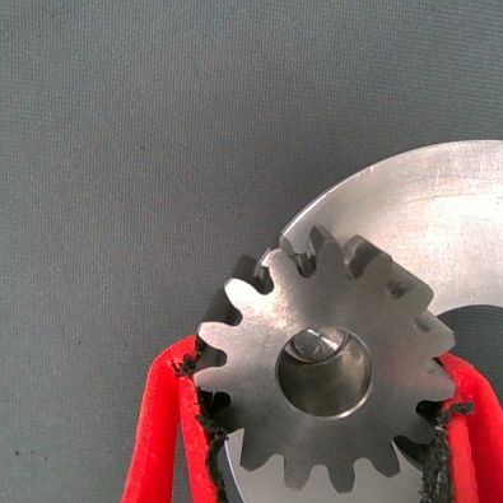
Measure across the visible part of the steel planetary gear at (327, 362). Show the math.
Actual size ≈ 4.2 cm
Edge pixels: (266, 255), (392, 475)
Size in the image = √((392 - 266)² + (475 - 255)²) = 254 px
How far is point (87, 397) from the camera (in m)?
0.133
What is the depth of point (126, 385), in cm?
13.4
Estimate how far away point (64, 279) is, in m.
0.131
